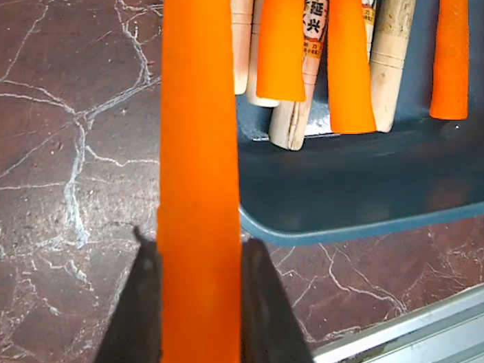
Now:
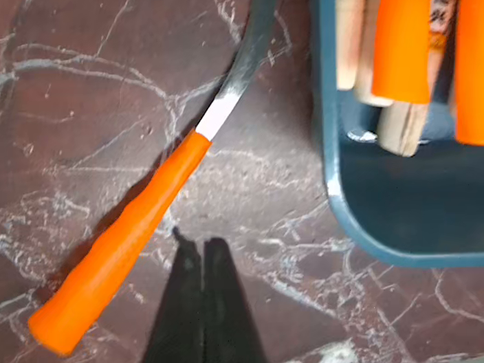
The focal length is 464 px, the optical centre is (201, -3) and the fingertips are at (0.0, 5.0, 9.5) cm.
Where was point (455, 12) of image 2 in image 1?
[326, 21]
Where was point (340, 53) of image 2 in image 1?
[235, 61]
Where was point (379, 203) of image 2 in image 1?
[271, 194]
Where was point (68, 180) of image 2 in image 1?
out of view
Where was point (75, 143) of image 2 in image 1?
out of view
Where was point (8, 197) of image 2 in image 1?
out of view
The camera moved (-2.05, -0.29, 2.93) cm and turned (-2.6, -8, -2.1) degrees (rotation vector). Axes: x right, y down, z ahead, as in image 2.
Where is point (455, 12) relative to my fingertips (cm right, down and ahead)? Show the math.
Same point in image 1: (326, 21)
Lens distortion: small
Corrected for the turn = (326, 21) rotated by (2.6, 8, 2.1) degrees = (398, 7)
Disparity in x = 398 - 455 = -57 px
Pixels from centre = 398 - 201 = 197 px
Depth = (focal length · move right - pixels from centre · move ahead) / disparity = (464 · (-2.05) - 197 · 2.93) / (-57) = (-951.2 - 577.21) / (-57) = -1528.41 / (-57) = 26.8 cm
Right of the camera = (x - centre x) · depth / focal length = (455 - 201) · 26.8 / 464 = 14.7 cm
Down from the camera = (y - centre y) · depth / focal length = (12 - (-3)) · 26.8 / 464 = 0.9 cm
From the fingertips = (right, down, depth) - fingertips = (14.7, 0.9, 26.8) - (0.0, 5.0, 9.5) = (14.7, -4.1, 17.3) cm
Between the fingers? no
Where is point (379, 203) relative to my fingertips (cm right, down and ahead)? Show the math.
Same point in image 1: (271, 194)
Lens distortion: small
Corrected for the turn = (271, 194) rotated by (2.6, 8, 2.1) degrees = (330, 179)
Disparity in x = 330 - 379 = -49 px
Pixels from centre = 330 - 201 = 129 px
Depth = (focal length · move right - pixels from centre · move ahead) / disparity = (464 · (-2.05) - 129 · 2.93) / (-49) = (-951.2 - 377.97) / (-49) = -1329.17 / (-49) = 27.1 cm
Right of the camera ≈ 10.4 cm
Down from the camera ≈ 11.3 cm
From the fingertips = (right, down, depth) - fingertips = (10.4, 11.3, 27.1) - (0.0, 5.0, 9.5) = (10.4, 6.3, 17.6) cm
Between the fingers? no
